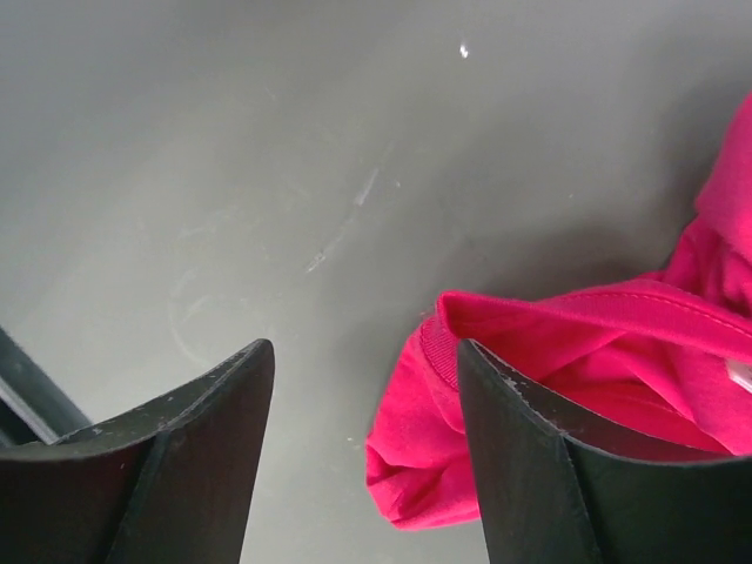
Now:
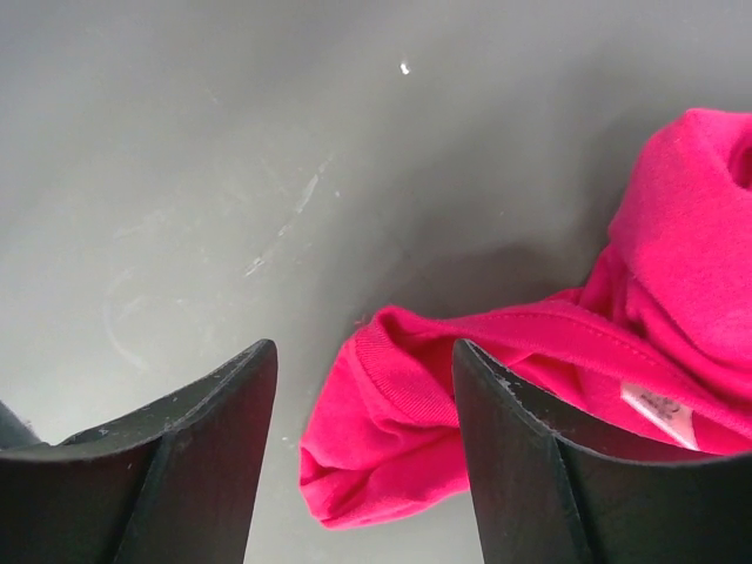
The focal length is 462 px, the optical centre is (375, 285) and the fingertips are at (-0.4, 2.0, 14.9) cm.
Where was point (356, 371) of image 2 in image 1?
[422, 365]
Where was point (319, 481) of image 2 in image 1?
[387, 480]
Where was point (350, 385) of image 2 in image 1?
[417, 381]
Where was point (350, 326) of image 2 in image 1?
[415, 317]
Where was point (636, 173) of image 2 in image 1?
[731, 136]
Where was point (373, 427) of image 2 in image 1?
[442, 423]
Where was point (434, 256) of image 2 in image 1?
[500, 241]
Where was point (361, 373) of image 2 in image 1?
[426, 366]
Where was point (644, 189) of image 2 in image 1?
[742, 152]
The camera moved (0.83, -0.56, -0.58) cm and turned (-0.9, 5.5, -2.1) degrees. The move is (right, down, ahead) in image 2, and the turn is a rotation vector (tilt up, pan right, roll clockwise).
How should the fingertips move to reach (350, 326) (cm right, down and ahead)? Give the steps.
Same point in image 1: (415, 317)
Lens distortion: small
Without the rotation = (415, 317) rotated by (0.9, -5.5, 2.1) degrees = (369, 310)
Parallax in x = 369 - 350 = 19 px
Pixels from centre = 369 - 375 = -6 px
Depth = (focal length * move right - pixels from centre * move ahead) / parallax = (462 * 0.83 - (-6) * (-0.58)) / 19 = (383.46 - 3.48) / 19 = 379.98 / 19 = 20.0 cm
Right of the camera = (x - centre x) * depth / focal length = (350 - 375) * 20.0 / 462 = -1.1 cm
Down from the camera = (y - centre y) * depth / focal length = (326 - 285) * 20.0 / 462 = 1.8 cm
Offset = (right, down, depth) - fingertips = (-1.1, 1.8, 20.0) - (-0.4, 2.0, 14.9) = (-0.7, -0.2, 5.1) cm
Between the fingers? no
